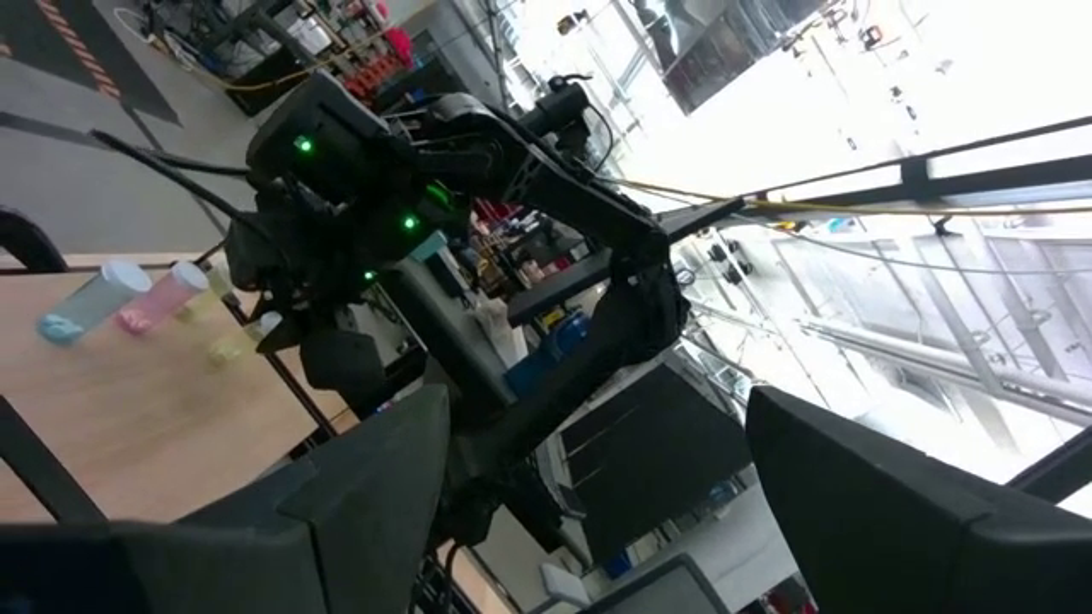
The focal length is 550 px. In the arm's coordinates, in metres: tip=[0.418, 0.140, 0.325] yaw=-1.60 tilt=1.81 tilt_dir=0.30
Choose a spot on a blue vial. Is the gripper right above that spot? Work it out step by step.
Blue vial: pixel (96, 294)
Spot straight below the gripper: below the picture
Gap right in the picture ≈ -0.214 m
Gap up in the picture ≈ 0.224 m
Picture right, in the arm's axes = (cos(yaw), sin(yaw)) = (cos(-1.60), sin(-1.60)) = (-0.029, -1.000)
Picture up, in the arm's axes = (-sin(yaw), cos(yaw)) = (1.000, -0.029)
Move = gap right * picture right + gap up * picture up = -0.214 * (-0.029, -1.000) + 0.224 * (1.000, -0.029) = (0.230, 0.208) m
Target = tip + move = (0.418, 0.140) + (0.230, 0.208) = (0.648, 0.348) m
Length of the move = sqrt(0.230^2 + 0.208^2) = 0.310 m
Lined up (within 0.02 m)? 0.310 >= 0.02, so no
